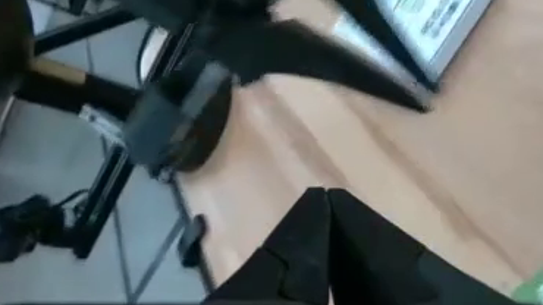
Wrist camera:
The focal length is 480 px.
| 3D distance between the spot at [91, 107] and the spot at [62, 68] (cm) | 9.2 |
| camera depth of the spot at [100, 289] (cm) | 288.2 |
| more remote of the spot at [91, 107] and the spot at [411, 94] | spot at [91, 107] |
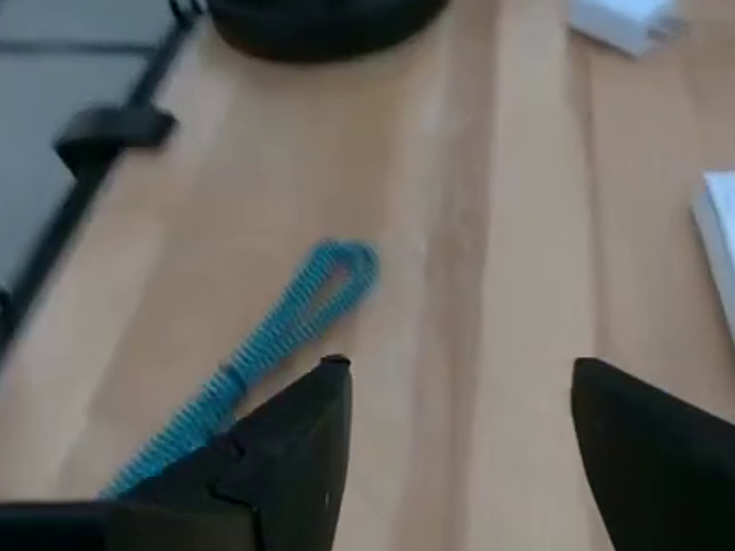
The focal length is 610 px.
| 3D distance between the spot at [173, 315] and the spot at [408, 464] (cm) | 11.5 |
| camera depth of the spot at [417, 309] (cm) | 23.6 |
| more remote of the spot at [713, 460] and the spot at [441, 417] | spot at [441, 417] |
